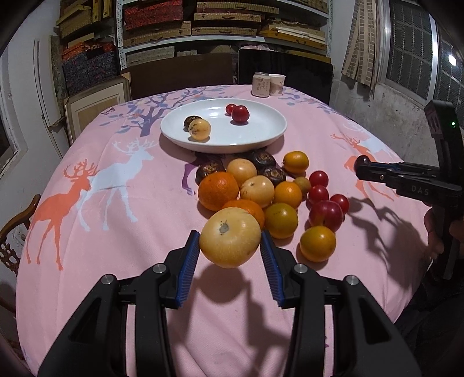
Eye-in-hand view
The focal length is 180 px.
Q: Does the big yellow fruit at (231, 235) have a width larger than 20 mm?
A: yes
Q: Depth of the big yellow fruit at (231, 235) from the viewer? Report lengths in millimetres.
A: 108 mm
Q: Give the depth of the white plate relative to the camera. Report lengths in millimetres.
A: 371 mm
Q: The white plate at (266, 125) and the large orange at (218, 189): distance? Report lengths in millimetres.
A: 249 mm
